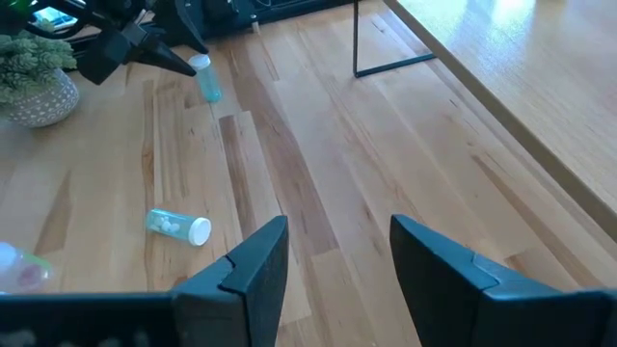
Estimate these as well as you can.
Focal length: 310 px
**Question:** Shift needed to aim at the pink-based bottle, excluding any forward motion? A rough figure will do. Say it as you would aloud.
**Answer:** left two hundred seventy-five millimetres; down one hundred twenty-four millimetres

**Question:** Distance the end effector must still advance to come level with the pink-based bottle? A rough figure will do. Say it as you would aloud.
**Answer:** one hundred thirty-six millimetres

**Question:** Along the line the hand is pointing, how far ahead of the fingertips does the cap seen at (200, 229) lie? A rough figure will do. Say it as you would aloud.
**Answer:** one hundred seventy millimetres

**Question:** Tell me whether the cap seen at (200, 229) is above or below the gripper axis in the wrist view, and how far. A rough figure will do. Say it as you would aloud.
**Answer:** down one hundred three millimetres

**Question:** Does the cap seen at (200, 229) lie on the left-hand or right-hand side of the gripper?
**Answer:** left

